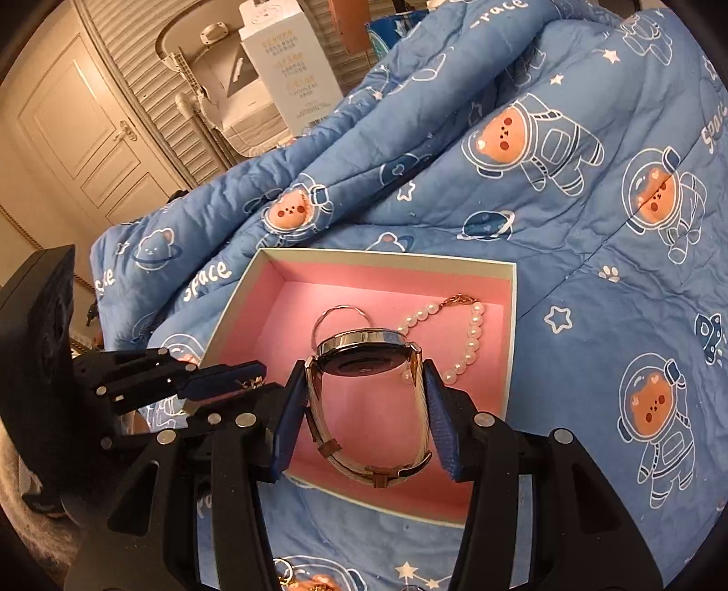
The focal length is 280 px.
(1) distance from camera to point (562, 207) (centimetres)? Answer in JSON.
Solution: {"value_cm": 17.9}
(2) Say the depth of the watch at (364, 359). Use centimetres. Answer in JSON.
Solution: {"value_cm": 11.8}
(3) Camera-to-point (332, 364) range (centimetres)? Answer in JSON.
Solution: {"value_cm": 11.9}
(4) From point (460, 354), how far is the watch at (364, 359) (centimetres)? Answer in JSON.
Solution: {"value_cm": 9.3}
